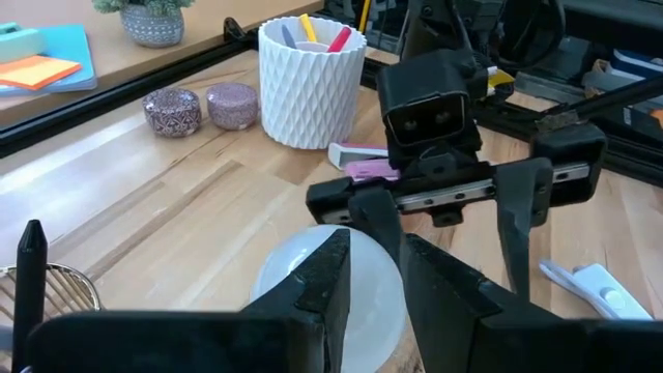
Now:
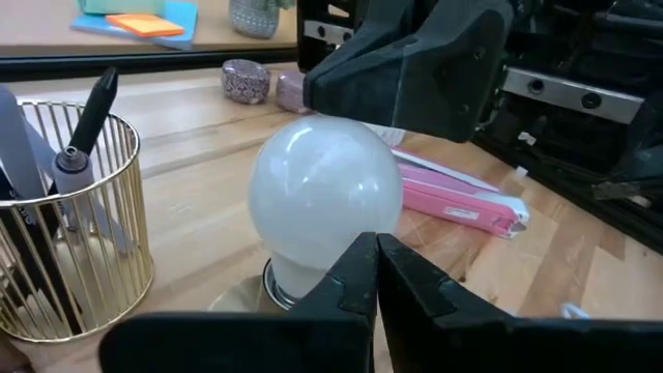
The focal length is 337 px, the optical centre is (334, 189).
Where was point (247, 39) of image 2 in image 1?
[156, 52]
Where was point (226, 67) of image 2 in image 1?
[146, 105]
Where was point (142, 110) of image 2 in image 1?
[73, 184]
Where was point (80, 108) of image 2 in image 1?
[11, 274]
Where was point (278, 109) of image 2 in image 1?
[218, 131]
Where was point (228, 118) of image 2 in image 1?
[169, 162]
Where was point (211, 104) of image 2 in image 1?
[145, 150]
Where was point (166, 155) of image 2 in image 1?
[119, 234]
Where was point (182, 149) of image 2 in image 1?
[134, 220]
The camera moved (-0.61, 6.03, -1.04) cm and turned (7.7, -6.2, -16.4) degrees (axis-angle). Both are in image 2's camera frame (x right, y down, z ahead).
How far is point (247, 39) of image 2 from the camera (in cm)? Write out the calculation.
Same point in image 1: (156, 52)
Lens distortion: small
Corrected for the turn = (156, 52) rotated by (-7.7, 6.2, 16.4) degrees = (242, 71)
Disparity in y = 71 - 39 = 32 px
Pixels from centre = 71 - 189 = -118 px
Depth = (focal length × move down - pixels from centre × move ahead) / disparity = (337 × 6.03 - (-118) × (-1.04)) / 32 = (2032.11 - 122.72) / 32 = 1909.39 / 32 = 59.7 cm
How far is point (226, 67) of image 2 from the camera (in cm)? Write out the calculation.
Same point in image 1: (146, 105)
Lens distortion: small
Corrected for the turn = (146, 105) rotated by (-7.7, 6.2, 16.4) degrees = (218, 114)
Disparity in y = 114 - 67 = 47 px
Pixels from centre = 114 - 189 = -75 px
Depth = (focal length × move down - pixels from centre × move ahead) / disparity = (337 × 6.03 - (-75) × (-1.04)) / 47 = (2032.11 - 78) / 47 = 1954.11 / 47 = 41.6 cm
